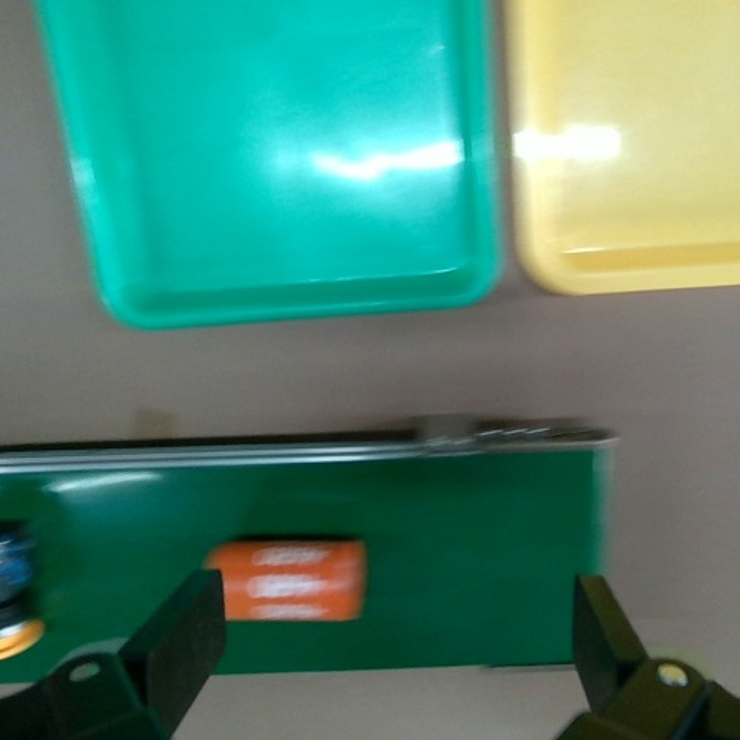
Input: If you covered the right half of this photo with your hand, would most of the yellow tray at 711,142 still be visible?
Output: No.
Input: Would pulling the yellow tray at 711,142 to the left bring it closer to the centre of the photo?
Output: Yes.
